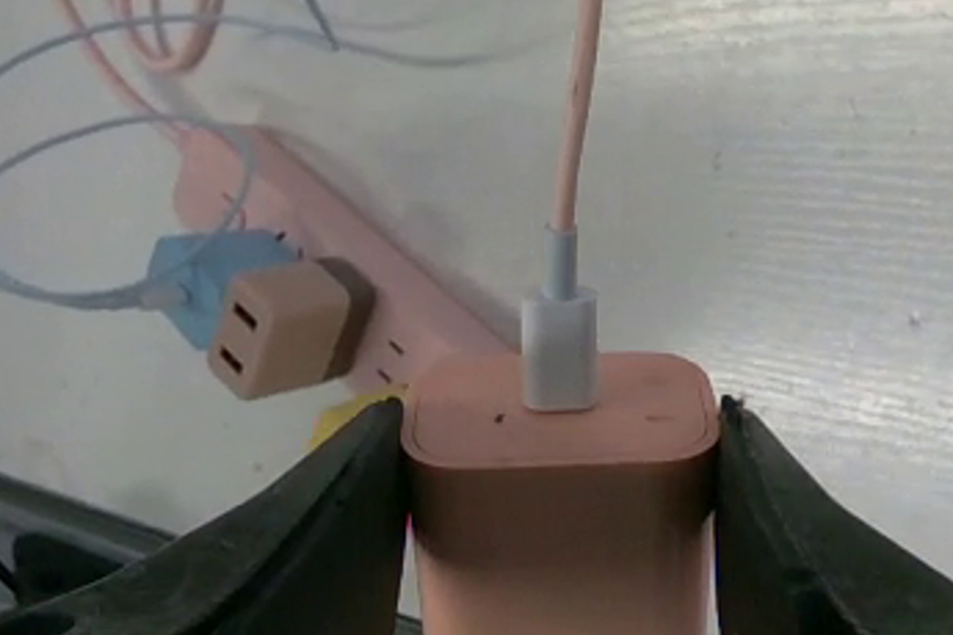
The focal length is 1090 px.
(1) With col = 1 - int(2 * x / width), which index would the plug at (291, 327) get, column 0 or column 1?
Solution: Column 1.
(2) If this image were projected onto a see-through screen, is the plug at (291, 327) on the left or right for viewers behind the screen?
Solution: Right.
